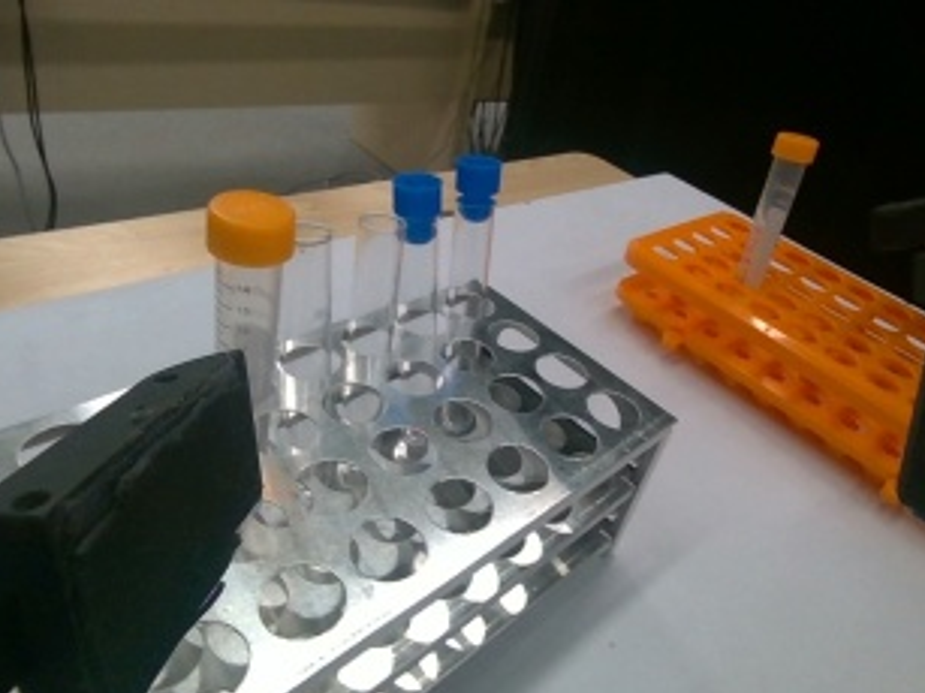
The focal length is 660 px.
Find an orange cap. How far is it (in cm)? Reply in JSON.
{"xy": [248, 215], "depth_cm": 15.5}
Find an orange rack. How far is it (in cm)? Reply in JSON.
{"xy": [812, 338], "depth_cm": 34.5}
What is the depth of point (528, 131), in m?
1.476
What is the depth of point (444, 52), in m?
1.705
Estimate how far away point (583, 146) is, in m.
1.511
